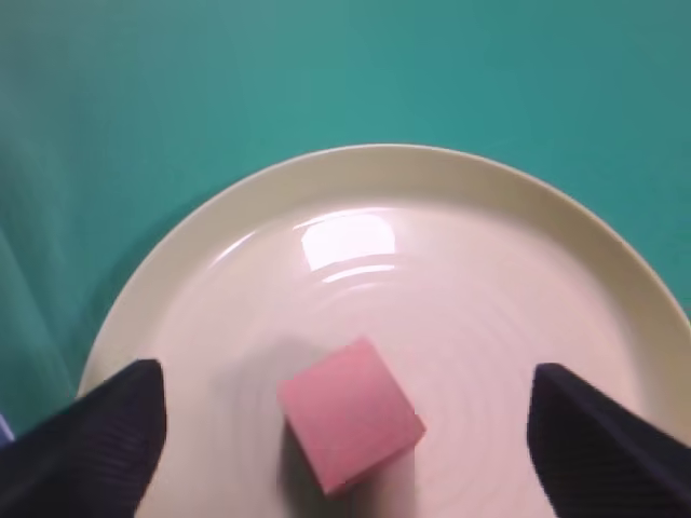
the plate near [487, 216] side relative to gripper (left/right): right
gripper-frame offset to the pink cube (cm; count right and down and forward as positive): [0.2, 2.6, 0.8]
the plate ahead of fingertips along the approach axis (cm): 8.9
